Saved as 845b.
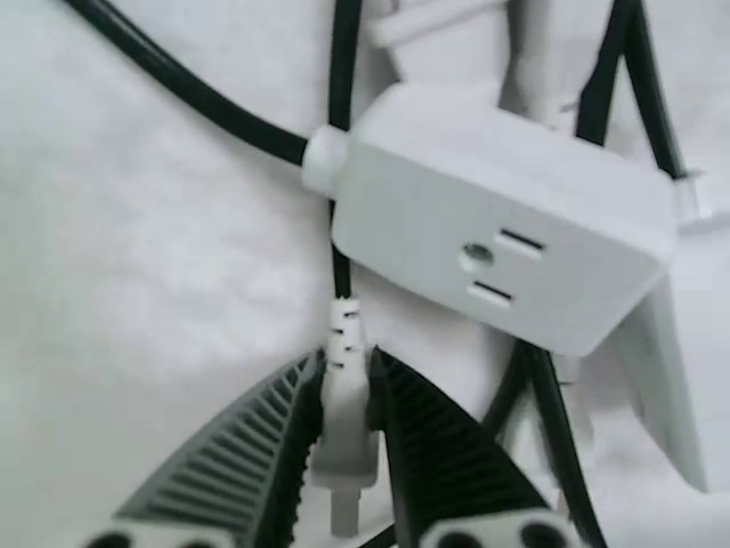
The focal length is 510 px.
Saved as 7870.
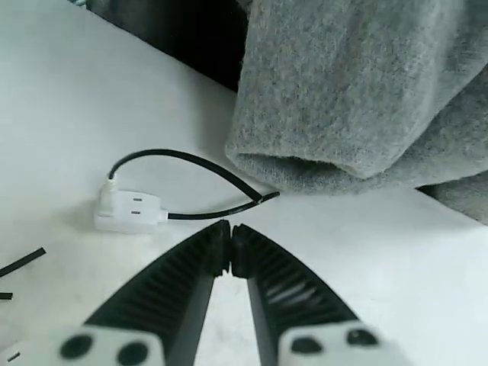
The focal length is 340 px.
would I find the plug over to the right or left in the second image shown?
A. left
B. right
A

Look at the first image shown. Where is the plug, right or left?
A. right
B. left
A

